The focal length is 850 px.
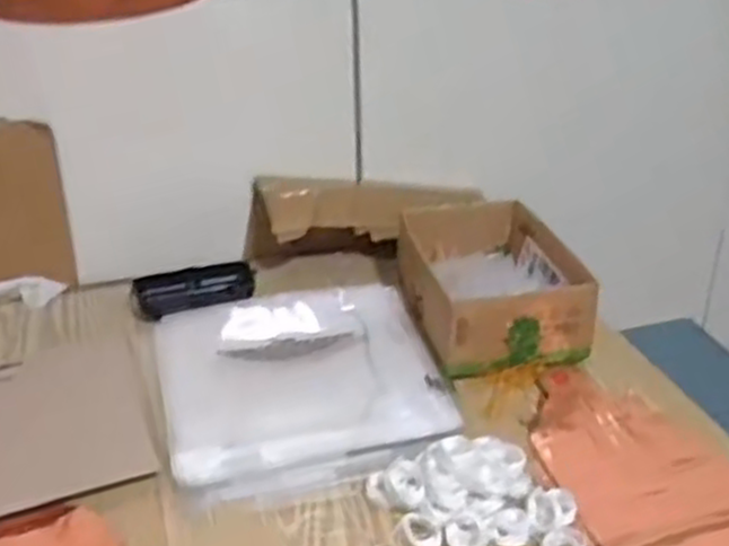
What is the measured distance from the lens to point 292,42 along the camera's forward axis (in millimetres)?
818

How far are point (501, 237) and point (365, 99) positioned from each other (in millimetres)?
199

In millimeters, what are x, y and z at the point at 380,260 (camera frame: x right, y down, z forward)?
(16, -13, 856)

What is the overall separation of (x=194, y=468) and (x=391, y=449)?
0.137 m

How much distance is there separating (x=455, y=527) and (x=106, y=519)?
0.222 metres

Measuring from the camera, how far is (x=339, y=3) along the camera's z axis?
2.661 feet

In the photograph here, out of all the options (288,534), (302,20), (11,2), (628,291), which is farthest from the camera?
(628,291)

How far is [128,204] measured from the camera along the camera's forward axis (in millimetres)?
828

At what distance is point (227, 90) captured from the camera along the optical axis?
0.818m

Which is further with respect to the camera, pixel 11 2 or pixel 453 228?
pixel 453 228

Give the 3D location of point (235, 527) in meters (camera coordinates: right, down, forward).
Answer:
(-0.083, 0.163, 0.553)

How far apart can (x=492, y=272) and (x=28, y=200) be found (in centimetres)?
44.3

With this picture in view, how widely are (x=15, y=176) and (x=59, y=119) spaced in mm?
70

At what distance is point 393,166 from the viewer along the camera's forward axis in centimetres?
90.5

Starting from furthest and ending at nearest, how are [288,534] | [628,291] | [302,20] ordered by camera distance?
[628,291] > [302,20] > [288,534]

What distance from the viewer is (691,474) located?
1.908ft

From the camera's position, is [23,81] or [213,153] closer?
[23,81]

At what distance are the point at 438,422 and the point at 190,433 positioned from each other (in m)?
0.179

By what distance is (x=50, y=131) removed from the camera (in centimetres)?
77.7

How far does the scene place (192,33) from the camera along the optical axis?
30.91 inches

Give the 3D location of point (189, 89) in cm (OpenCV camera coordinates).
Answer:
(-16.7, -17.5, 80.7)

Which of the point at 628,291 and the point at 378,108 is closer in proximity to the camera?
the point at 378,108

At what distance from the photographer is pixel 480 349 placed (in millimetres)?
670
